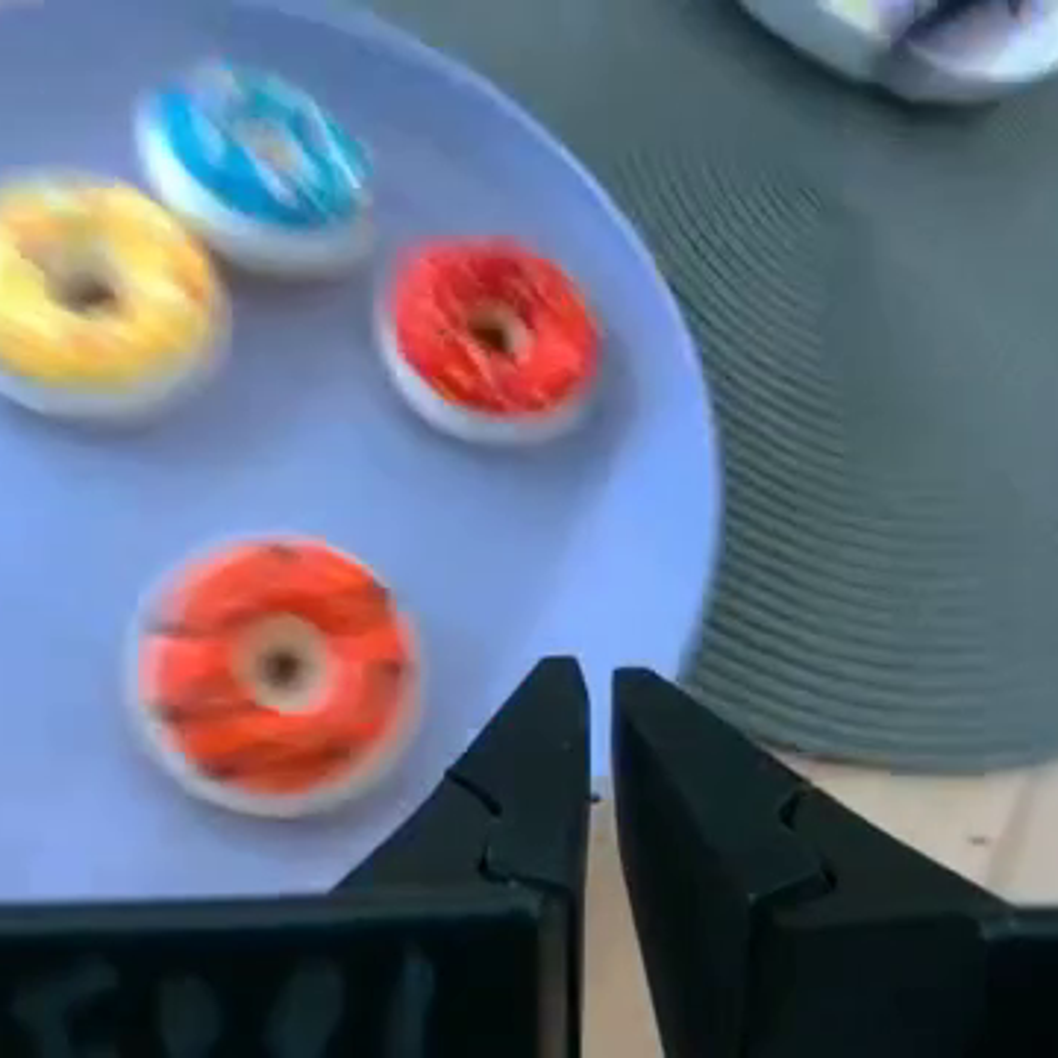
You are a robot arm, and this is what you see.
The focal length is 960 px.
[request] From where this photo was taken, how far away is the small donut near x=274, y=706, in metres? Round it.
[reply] 0.18 m
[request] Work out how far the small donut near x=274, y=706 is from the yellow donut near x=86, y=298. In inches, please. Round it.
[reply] 3 in
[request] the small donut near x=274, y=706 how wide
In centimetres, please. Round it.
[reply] 5 cm
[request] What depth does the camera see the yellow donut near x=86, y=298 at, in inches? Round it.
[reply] 7 in
